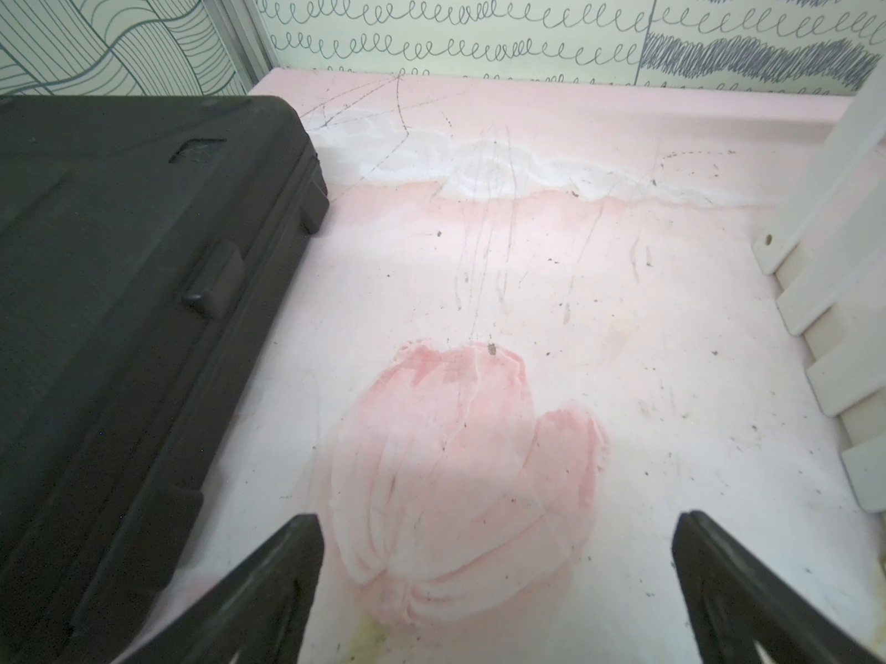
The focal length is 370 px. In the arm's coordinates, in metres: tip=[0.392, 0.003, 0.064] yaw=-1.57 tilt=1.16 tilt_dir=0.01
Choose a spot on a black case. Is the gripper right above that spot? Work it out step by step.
Black case: pixel (148, 208)
Where the gripper would land: (503, 568)
Error right in the picture ≈ -0.136 m
Error up in the picture ≈ 0.104 m
Picture right, in the arm's axes = (cos(yaw), sin(yaw)) = (cos(-1.57), sin(-1.57)) = (0.001, -1.000)
Picture up, in the arm's axes = (-sin(yaw), cos(yaw)) = (1.000, 0.001)
Move = error right × picture right + error up × picture up = -0.136 × (0.001, -1.000) + 0.104 × (1.000, 0.001) = (0.104, 0.136) m
Goal = tip + move = (0.392, 0.003) + (0.104, 0.136) = (0.496, 0.139) m
Distance to move = √(0.104² + 0.136²) = 0.171 m
Lined up (within 0.02 m)? 0.171 ≥ 0.02, so no
